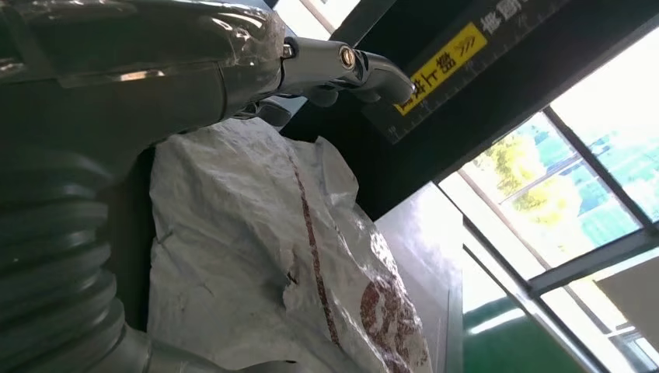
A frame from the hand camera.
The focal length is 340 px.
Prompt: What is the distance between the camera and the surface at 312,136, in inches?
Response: about 14.2 inches

